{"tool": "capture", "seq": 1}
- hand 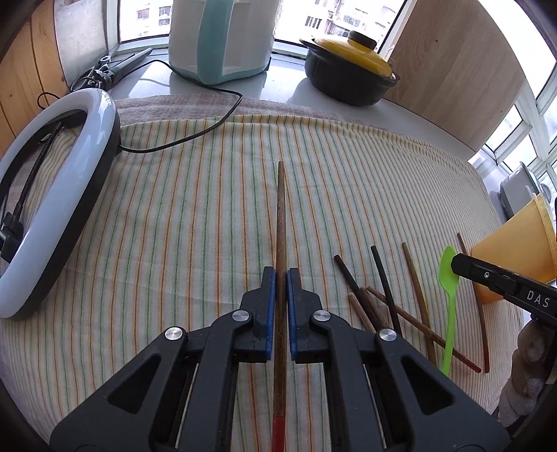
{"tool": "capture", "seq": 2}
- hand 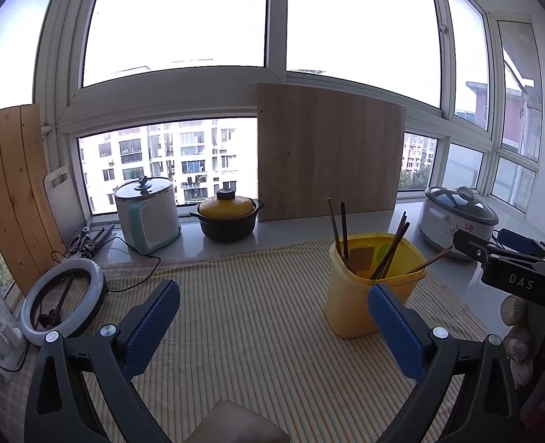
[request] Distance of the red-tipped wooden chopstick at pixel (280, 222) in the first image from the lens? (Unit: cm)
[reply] 15.5 cm
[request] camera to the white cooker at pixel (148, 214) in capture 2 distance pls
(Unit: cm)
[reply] 47.7 cm
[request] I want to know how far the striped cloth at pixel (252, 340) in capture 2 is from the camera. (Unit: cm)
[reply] 32.7 cm
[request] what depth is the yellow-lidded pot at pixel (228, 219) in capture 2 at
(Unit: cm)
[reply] 54.5 cm
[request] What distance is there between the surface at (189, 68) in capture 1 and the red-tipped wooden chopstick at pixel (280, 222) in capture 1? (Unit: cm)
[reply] 24.5 cm
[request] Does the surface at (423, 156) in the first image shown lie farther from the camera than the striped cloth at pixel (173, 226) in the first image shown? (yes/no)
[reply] yes
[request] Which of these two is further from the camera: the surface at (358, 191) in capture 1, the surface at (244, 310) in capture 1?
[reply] the surface at (358, 191) in capture 1
